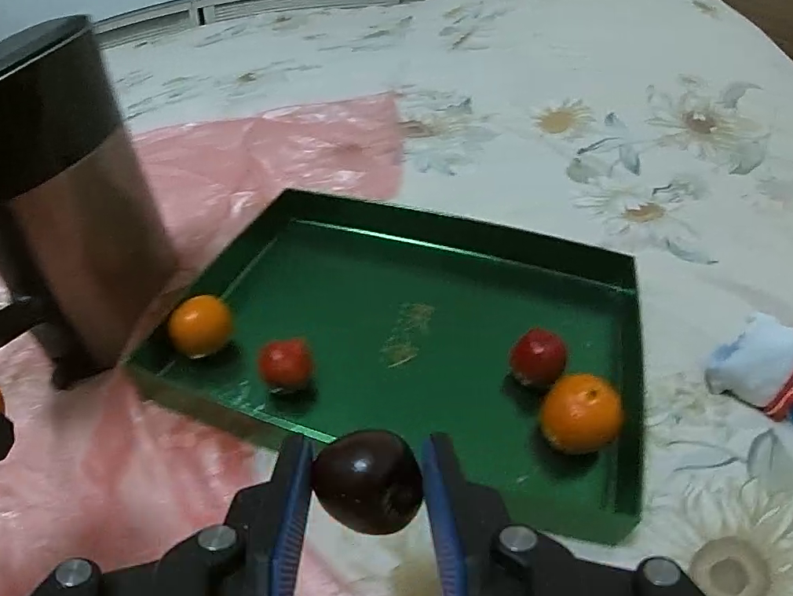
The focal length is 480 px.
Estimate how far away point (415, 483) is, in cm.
11.0
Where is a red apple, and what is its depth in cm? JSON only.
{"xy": [538, 358], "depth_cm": 26.5}
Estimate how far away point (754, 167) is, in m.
0.40
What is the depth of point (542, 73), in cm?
59.6
